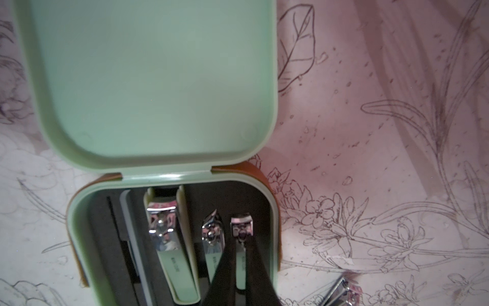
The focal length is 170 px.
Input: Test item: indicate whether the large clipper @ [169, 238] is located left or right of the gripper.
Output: Left, no doubt.
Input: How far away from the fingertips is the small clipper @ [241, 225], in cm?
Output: Roughly 1.2cm.
